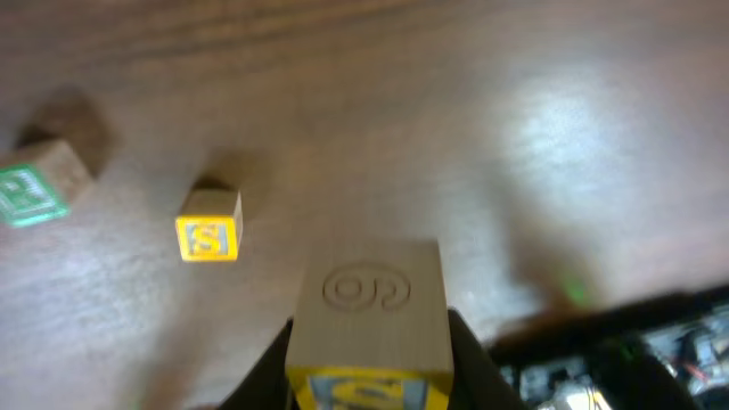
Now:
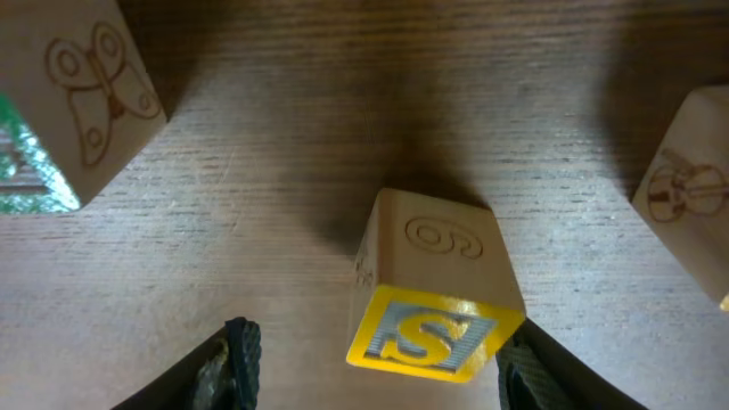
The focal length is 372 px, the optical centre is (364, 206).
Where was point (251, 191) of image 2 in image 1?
[130, 204]
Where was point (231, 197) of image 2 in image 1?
[122, 209]
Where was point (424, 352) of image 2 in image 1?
[204, 245]
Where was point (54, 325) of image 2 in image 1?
[42, 312]
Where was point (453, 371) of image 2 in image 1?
[222, 252]
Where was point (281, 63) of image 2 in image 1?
[125, 151]
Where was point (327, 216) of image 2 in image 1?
[167, 208]
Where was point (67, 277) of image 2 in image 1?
[48, 275]
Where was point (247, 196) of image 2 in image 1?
[129, 207]
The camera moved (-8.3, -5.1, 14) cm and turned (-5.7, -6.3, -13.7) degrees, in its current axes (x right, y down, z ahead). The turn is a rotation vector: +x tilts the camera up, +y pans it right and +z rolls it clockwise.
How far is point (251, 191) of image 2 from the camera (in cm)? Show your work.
Same point in image 1: (130, 204)
Lens distortion: small
Without the rotation = (130, 204) rotated by (5.7, 6.3, 13.7) degrees = (192, 120)
Disparity in y = 120 - 191 = -71 px
Pixels from centre = 120 - 206 = -86 px
Depth = (focal length * move down - pixels from centre * move ahead) / disparity = (372 * (-5.1) - (-86) * 14) / (-71) = (-1897.2 - (-1204)) / (-71) = -693.2 / (-71) = 9.8 cm
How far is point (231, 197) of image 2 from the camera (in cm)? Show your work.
Same point in image 1: (122, 209)
Lens distortion: small
Without the rotation = (122, 209) rotated by (5.7, 6.3, 13.7) degrees = (184, 123)
Disparity in y = 123 - 197 = -74 px
Pixels from centre = 123 - 206 = -83 px
Depth = (focal length * move down - pixels from centre * move ahead) / disparity = (372 * (-5.1) - (-83) * 14) / (-74) = (-1897.2 - (-1162)) / (-74) = -735.2 / (-74) = 9.9 cm
